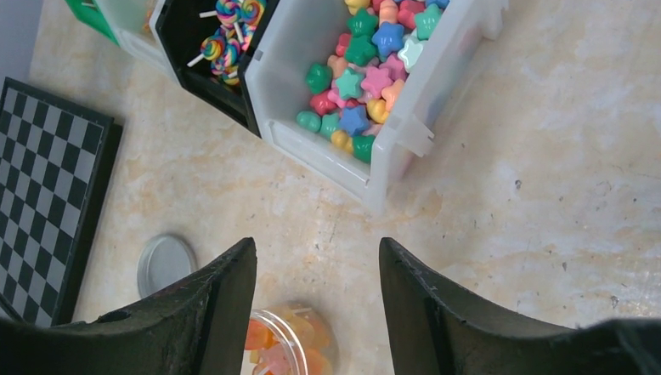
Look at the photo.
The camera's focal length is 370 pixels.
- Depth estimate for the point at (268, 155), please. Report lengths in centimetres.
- Its depth is about 34 centimetres.
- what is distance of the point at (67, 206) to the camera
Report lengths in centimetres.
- Depth: 46 centimetres.
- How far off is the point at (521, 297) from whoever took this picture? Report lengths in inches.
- 9 inches, roughly.
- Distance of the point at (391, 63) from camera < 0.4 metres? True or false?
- true
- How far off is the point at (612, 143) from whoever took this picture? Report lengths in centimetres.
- Around 22 centimetres.
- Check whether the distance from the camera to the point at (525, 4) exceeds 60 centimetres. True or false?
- false
